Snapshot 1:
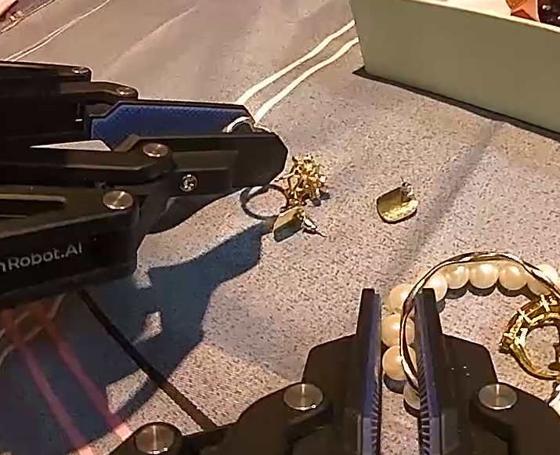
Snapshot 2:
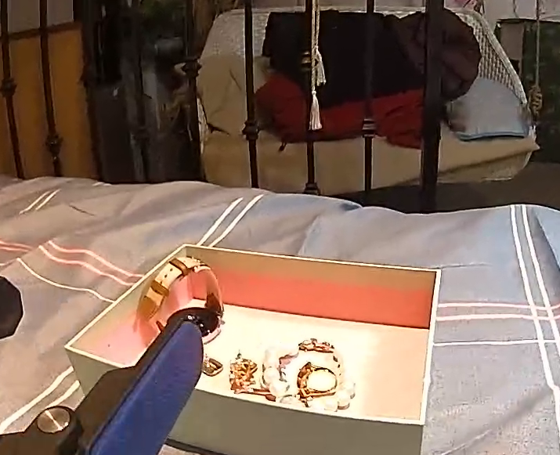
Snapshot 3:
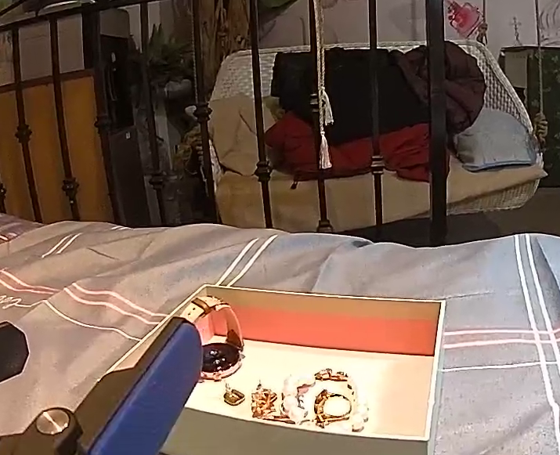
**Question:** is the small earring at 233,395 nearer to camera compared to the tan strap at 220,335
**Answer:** yep

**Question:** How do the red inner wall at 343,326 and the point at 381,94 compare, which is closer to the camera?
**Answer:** The red inner wall at 343,326, it seems.

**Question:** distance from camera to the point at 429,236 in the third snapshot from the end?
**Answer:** Maybe 16 centimetres.

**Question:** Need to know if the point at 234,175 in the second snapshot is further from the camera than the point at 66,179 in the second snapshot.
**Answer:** yep

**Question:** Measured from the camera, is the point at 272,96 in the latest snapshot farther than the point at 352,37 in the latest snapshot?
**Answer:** nope

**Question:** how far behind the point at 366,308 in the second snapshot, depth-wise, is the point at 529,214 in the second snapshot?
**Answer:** Roughly 12 centimetres.

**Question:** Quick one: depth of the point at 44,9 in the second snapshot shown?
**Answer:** It's 84 centimetres away.

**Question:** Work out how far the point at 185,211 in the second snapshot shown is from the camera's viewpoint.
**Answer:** Its depth is about 53 centimetres.

